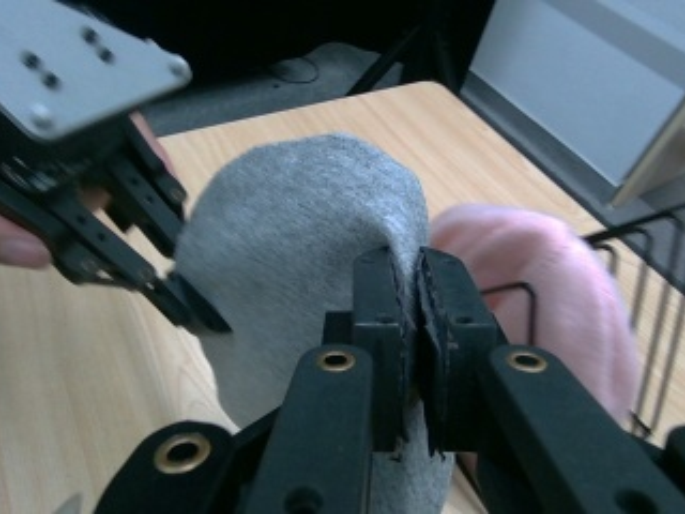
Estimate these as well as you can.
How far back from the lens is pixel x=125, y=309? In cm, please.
It's roughly 38.9 centimeters from the lens.
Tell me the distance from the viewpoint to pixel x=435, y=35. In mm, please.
Depth: 1476 millimeters.
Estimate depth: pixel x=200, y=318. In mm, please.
The camera is 219 millimeters from pixel x=200, y=318.
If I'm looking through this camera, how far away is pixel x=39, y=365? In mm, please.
Maybe 352 millimeters.
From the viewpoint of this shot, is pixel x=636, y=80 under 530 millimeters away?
No.
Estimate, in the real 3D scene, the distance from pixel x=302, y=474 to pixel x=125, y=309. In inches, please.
Close to 15.1 inches.
